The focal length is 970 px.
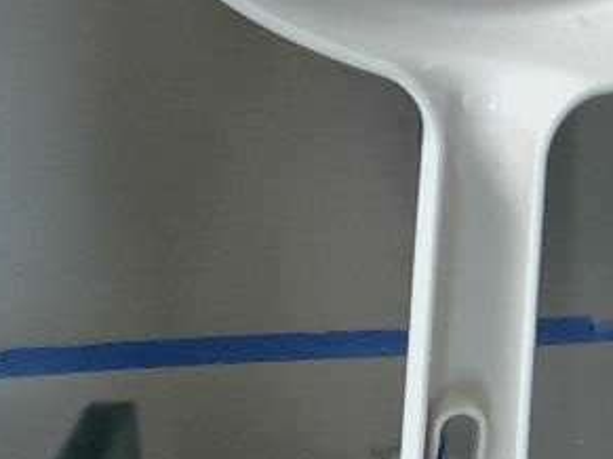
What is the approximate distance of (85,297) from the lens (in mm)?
298

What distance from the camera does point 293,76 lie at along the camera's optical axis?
0.936 ft

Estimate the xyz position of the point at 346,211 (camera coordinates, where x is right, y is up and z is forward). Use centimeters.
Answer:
(1.2, 0.5, 29.6)

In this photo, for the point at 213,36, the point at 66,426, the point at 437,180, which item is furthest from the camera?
the point at 66,426

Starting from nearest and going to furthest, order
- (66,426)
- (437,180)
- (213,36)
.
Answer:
(437,180) → (213,36) → (66,426)

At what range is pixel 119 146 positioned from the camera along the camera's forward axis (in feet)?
0.94

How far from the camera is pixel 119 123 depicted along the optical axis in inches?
11.27

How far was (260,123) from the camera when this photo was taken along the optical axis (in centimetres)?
28.8

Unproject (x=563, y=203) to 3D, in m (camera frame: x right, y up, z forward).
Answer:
(0.080, 0.008, 0.299)

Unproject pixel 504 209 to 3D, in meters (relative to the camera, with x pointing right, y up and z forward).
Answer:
(0.049, 0.005, 0.241)

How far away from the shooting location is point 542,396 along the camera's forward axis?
31.4 centimetres

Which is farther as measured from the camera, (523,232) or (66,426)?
(66,426)

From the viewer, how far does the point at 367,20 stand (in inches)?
10.78

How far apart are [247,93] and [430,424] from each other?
11.0 cm

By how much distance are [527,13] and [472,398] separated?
0.372 ft

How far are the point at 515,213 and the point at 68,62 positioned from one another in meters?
0.13

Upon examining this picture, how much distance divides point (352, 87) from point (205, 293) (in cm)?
7.7

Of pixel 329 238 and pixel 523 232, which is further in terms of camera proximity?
pixel 329 238

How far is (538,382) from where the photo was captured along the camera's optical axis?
12.32 inches

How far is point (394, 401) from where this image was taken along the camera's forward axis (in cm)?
31.2

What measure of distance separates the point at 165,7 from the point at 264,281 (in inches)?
3.41

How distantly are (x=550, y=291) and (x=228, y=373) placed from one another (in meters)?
0.10

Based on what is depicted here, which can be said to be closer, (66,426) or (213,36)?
(213,36)
